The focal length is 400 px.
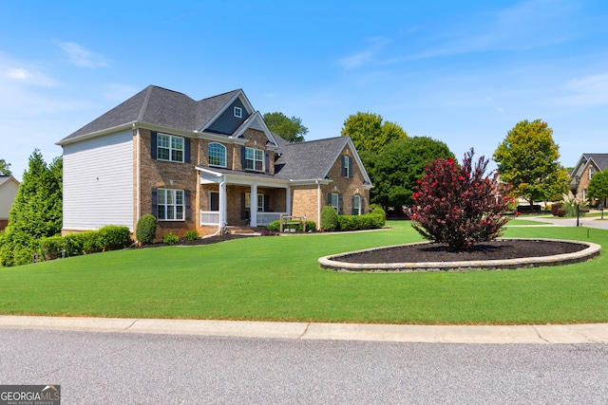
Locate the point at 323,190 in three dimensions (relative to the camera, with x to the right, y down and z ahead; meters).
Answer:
(1.42, -0.90, 29.36)

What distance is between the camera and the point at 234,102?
28.1 m

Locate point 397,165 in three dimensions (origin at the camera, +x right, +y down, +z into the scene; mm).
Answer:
(10707, -4240, 46125)

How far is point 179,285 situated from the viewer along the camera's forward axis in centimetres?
959

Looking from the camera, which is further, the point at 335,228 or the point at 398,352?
the point at 335,228

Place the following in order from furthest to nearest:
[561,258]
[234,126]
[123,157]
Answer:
[234,126], [123,157], [561,258]

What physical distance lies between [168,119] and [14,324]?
758 inches

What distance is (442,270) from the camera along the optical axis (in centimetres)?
986

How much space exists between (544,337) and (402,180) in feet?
136

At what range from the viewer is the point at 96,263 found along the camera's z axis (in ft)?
52.8

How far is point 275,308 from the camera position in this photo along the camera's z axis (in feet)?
23.3

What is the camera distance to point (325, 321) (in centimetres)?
638

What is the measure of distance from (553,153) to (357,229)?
3735 cm

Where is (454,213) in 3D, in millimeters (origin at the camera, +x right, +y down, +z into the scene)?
(4153, 314, 11117)

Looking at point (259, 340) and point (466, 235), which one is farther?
point (466, 235)

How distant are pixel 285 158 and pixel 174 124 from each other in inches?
459

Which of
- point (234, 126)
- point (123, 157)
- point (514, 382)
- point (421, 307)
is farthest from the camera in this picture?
point (234, 126)

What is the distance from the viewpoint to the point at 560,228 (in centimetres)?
2380

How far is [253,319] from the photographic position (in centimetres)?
664

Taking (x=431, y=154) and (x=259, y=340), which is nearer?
(x=259, y=340)

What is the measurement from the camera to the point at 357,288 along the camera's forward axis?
833cm

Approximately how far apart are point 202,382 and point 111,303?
4651 millimetres

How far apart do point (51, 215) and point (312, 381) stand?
98.0 ft
